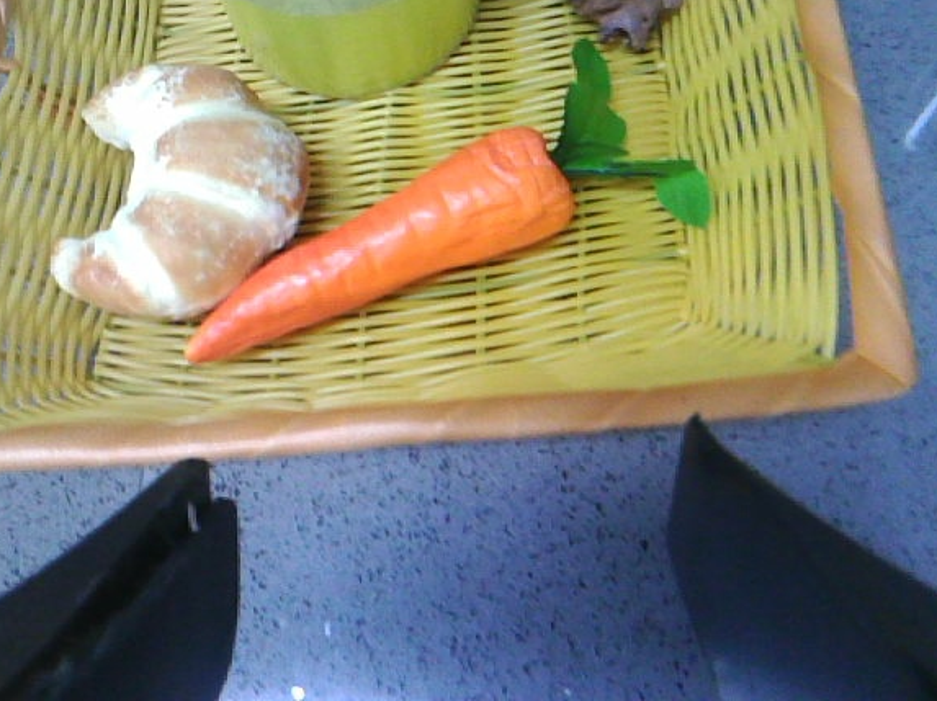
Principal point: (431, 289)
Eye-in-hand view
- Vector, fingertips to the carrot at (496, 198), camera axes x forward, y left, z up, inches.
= (5.8, -0.7, 2.4)
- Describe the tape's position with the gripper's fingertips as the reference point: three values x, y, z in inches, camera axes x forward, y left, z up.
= (7.2, 1.2, 5.0)
